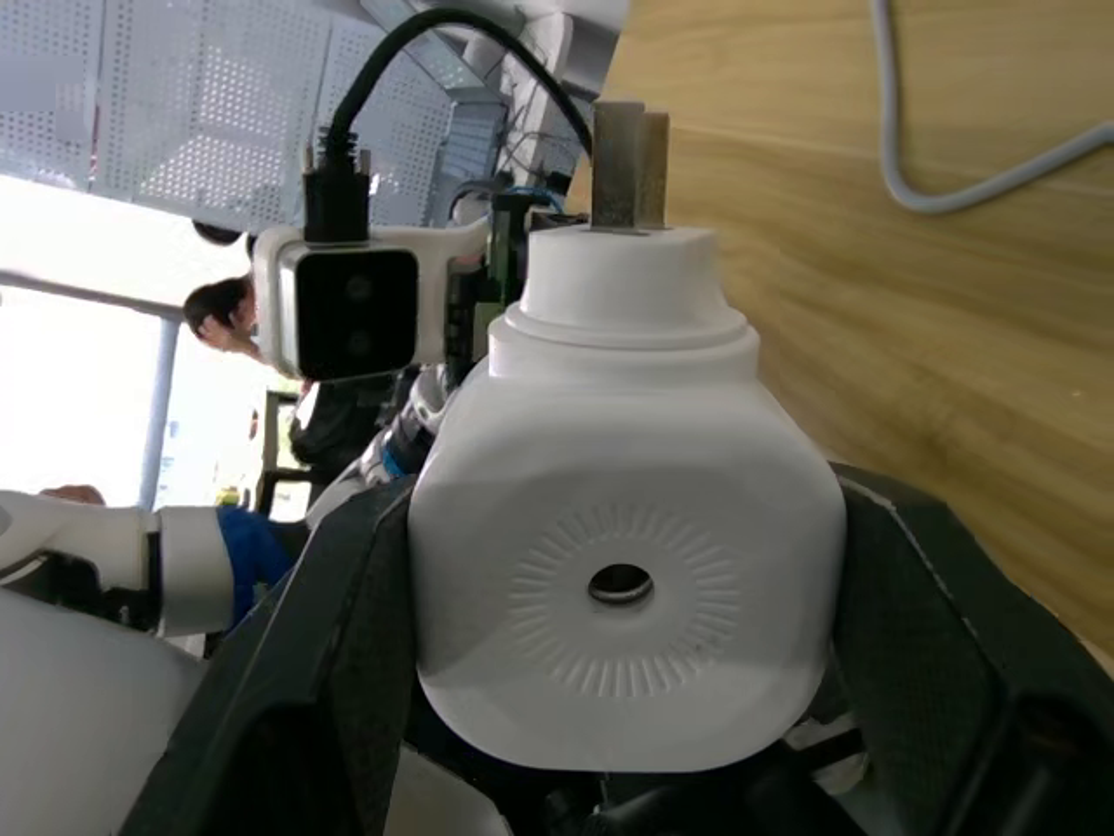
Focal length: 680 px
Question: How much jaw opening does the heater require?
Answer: ~4.7 cm

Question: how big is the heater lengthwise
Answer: ~9.0 cm

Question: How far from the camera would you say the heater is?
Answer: ~8.9 cm

